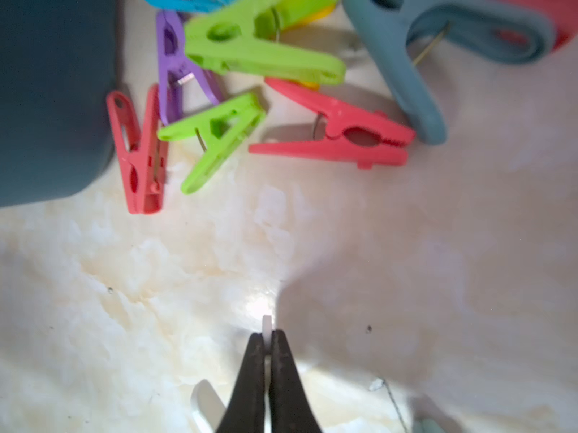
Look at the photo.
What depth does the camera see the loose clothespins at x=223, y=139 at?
9.8 cm

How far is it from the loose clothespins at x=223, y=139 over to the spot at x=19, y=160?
7.3 cm

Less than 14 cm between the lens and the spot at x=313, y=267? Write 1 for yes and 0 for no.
1

